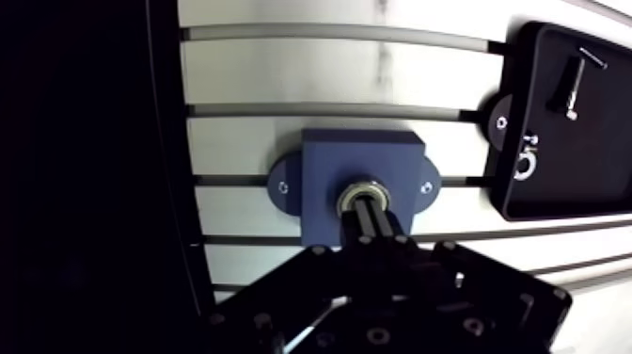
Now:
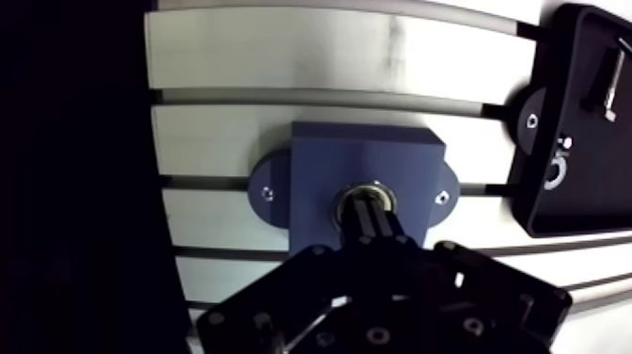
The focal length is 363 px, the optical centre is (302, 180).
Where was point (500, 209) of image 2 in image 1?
[479, 198]
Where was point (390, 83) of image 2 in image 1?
[381, 96]
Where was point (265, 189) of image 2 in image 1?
[281, 184]
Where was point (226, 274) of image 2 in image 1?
[248, 258]
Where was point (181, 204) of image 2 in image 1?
[211, 199]
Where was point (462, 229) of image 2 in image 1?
[445, 215]
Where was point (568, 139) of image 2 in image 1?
[535, 137]
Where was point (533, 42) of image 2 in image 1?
[501, 57]
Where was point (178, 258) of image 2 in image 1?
[206, 246]
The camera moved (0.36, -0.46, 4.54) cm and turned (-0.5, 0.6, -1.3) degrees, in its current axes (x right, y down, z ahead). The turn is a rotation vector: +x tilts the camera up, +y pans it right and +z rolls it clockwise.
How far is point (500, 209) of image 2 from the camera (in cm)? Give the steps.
In image 1: (479, 198)
Lens distortion: too large to triangulate
Depth by eye ≈ 21.1 cm
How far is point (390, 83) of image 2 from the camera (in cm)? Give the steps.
In image 1: (381, 96)
Lens distortion: small
With the camera's turn undone = (381, 96) rotated by (0.5, -0.6, 1.3) degrees = (379, 95)
Disparity in y = 95 - 83 = 12 px
Pixels from centre = 95 - 180 = -85 px
Depth = (focal length · move down - pixels from centre · move ahead) / disparity = (363 · (-0.46) - (-85) · 4.54) / 12 = (-166.98 - (-385.9)) / 12 = 218.92 / 12 = 18.2 cm
